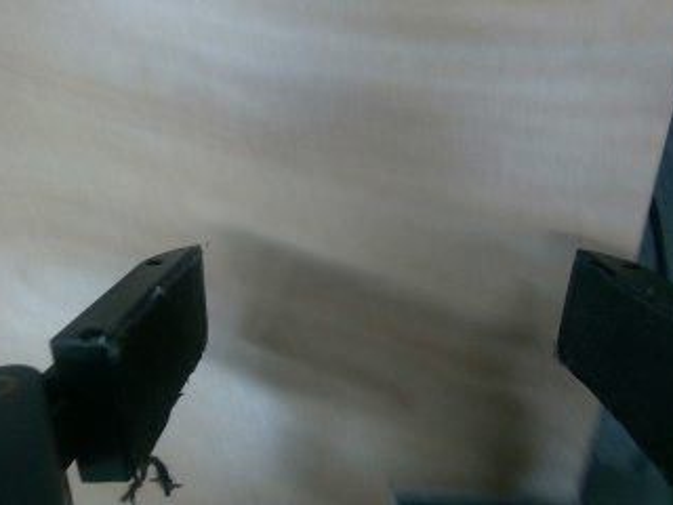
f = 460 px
<question>How far back from the lens is pixel (604, 49)?
A: 16.2 cm B: 7.9 cm C: 11.3 cm</question>
<answer>C</answer>
<question>What is the depth value of pixel (650, 135)?
A: 11.2 cm B: 5.7 cm</question>
<answer>A</answer>
<question>What is the depth value of pixel (188, 137)?
A: 24.9 cm B: 52.2 cm C: 11.9 cm</question>
<answer>C</answer>
<question>Pixel (217, 26) from pixel (650, 135), distance?
A: 6.0 cm B: 21.5 cm C: 11.4 cm D: 3.2 cm</question>
<answer>C</answer>
<question>what depth is pixel (442, 70) at
A: 2.6 cm B: 5.4 cm C: 11.5 cm D: 24.5 cm</question>
<answer>C</answer>
